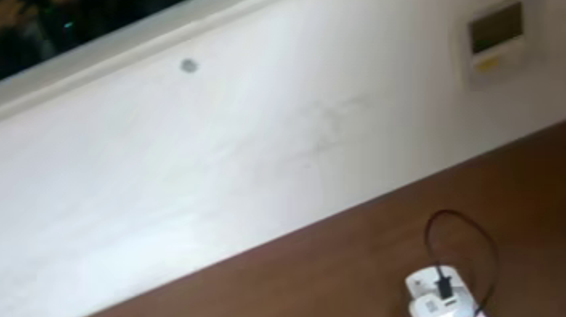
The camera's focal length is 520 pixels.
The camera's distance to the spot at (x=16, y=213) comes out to 72.2cm.
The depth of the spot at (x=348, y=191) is 83.3cm.
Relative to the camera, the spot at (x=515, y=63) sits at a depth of 75.3cm.
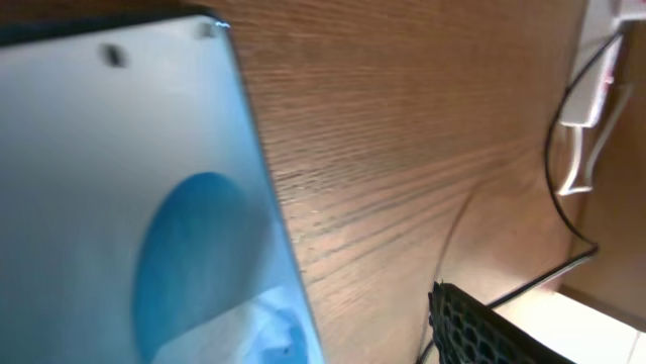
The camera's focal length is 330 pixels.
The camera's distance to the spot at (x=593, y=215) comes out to 63.7cm.
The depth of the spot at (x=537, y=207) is 36.0cm.
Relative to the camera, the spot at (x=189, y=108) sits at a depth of 8.3cm.
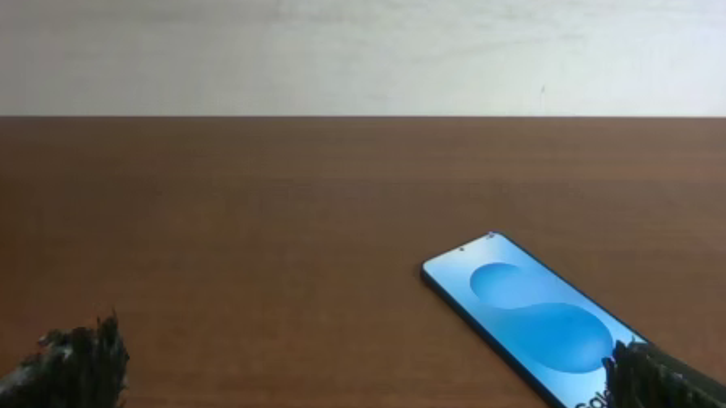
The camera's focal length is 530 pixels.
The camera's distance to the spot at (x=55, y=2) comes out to 58.9cm.
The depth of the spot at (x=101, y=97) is 64.9cm.
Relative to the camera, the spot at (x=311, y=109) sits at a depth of 62.9cm.
